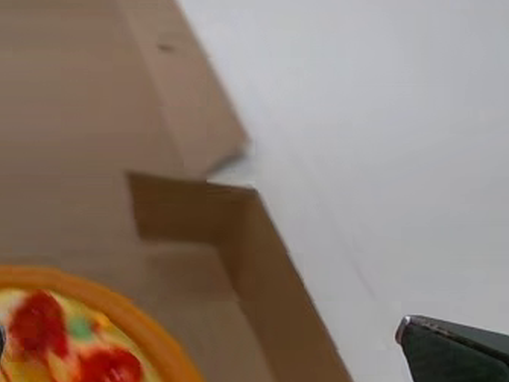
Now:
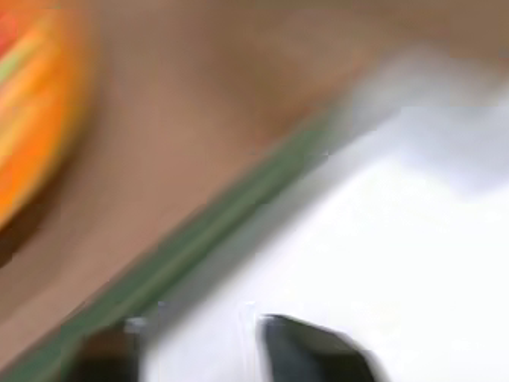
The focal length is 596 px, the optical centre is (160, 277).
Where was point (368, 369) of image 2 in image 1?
on the gripper
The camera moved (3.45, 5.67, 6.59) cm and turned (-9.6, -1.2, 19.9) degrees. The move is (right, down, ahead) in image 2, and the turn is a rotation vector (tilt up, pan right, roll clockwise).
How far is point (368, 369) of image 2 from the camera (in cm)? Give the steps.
Same point in image 1: it moves with the camera, so can't triangulate
Depth ≈ 7.7 cm
